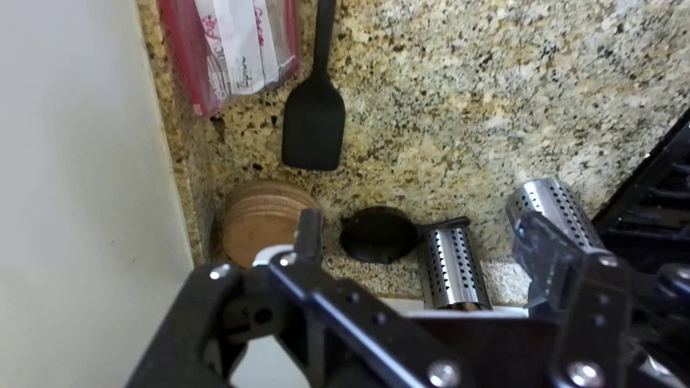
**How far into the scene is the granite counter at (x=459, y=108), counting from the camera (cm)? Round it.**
62cm

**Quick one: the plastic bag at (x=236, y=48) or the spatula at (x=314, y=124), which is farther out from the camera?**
The spatula

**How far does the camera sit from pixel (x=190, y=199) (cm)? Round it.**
61cm

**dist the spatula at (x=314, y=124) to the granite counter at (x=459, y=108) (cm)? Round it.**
23cm

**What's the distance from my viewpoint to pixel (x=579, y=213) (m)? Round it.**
0.68m

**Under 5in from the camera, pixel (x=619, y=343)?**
Yes

